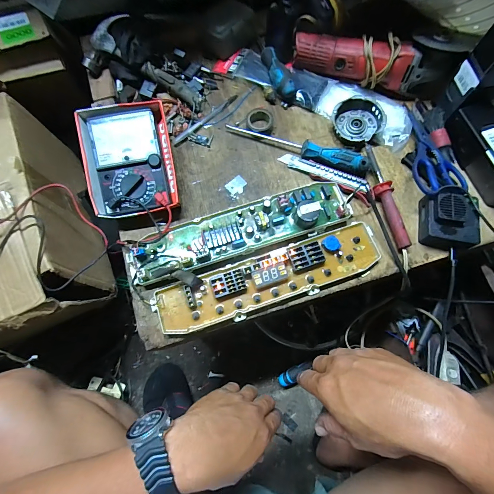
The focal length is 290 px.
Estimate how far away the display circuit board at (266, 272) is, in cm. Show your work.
Edges: (158, 318), (376, 243)
True size across the view ≈ 34.1 cm
Size in pixels = sqrt((376 - 158)^2 + (318 - 243)^2) = 231 px
Depth = focal length * true size / size in pixels = 290 * 34.1 / 231 = 42.8 cm
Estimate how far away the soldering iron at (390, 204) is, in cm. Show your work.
Edges: (368, 144), (402, 250)
True size across the view ≈ 17.8 cm
Size in pixels = sqrt((402 - 368)^2 + (250 - 144)^2) = 111 px
Depth = focal length * true size / size in pixels = 290 * 17.8 / 111 = 46.5 cm
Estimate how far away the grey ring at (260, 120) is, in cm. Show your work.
Edges: (246, 121), (273, 121)
True size across the view ≈ 4.9 cm
Size in pixels = 273 - 246 = 27 px
Depth = focal length * true size / size in pixels = 290 * 4.9 / 27 = 52.6 cm
